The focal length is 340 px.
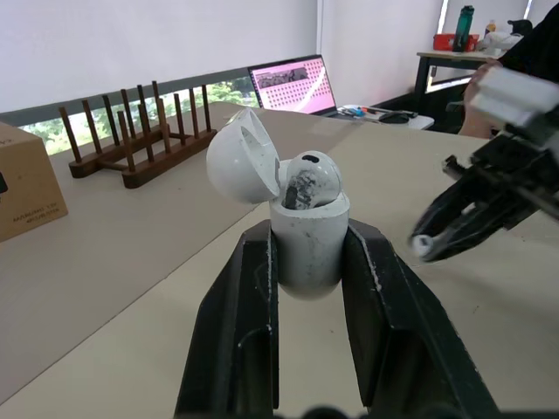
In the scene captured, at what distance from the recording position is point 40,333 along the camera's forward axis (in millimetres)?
232

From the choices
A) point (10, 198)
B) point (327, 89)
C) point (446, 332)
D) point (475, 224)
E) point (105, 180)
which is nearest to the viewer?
point (446, 332)

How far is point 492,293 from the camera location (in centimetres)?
25.6

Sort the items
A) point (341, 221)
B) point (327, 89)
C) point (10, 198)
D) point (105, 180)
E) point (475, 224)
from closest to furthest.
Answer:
1. point (341, 221)
2. point (475, 224)
3. point (10, 198)
4. point (105, 180)
5. point (327, 89)

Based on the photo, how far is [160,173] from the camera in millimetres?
461

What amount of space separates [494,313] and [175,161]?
414 mm

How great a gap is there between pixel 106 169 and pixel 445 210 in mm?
434

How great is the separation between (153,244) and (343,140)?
0.37 meters

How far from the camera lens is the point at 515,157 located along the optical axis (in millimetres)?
210

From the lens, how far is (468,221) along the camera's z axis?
22.9 cm

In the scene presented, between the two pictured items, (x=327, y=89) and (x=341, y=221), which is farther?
(x=327, y=89)

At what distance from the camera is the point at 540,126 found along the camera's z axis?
195 millimetres

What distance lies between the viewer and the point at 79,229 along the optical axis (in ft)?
1.14

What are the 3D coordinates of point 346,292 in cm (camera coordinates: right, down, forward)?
(1.7, 2.1, 8.7)

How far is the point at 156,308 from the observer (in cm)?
25.3

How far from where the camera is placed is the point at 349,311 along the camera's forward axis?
0.08 m

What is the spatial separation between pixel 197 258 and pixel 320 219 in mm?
242

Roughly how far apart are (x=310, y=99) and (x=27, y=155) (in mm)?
952

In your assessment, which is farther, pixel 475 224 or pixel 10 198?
pixel 10 198

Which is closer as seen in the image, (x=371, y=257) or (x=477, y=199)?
(x=371, y=257)

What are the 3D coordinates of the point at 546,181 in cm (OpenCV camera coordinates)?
(15.9, -1.8, 20.2)

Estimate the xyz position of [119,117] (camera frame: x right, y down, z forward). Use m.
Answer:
(-0.197, -0.114, 0.418)

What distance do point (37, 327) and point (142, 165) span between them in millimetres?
252
